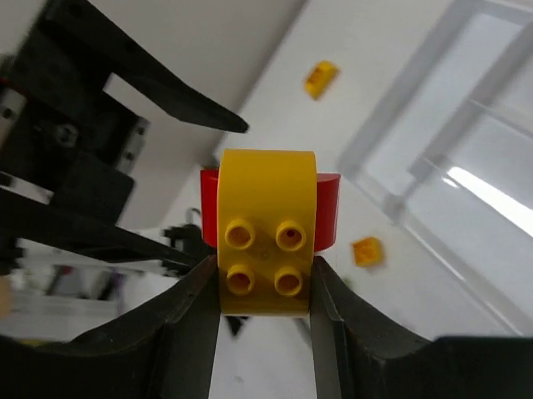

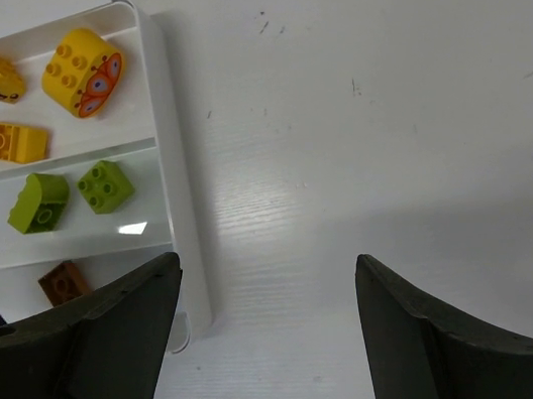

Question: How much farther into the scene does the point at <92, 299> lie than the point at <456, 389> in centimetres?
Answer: 3.7cm.

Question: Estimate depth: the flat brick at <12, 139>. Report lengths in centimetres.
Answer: 33.4cm.

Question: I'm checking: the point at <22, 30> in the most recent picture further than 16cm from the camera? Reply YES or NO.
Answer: YES.

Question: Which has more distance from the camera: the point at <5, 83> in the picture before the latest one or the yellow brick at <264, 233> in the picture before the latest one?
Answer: The point at <5, 83> in the picture before the latest one.

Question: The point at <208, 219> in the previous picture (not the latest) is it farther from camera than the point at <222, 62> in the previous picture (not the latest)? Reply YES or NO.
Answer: NO.

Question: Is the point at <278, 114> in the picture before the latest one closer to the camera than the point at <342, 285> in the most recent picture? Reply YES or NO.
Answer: NO.

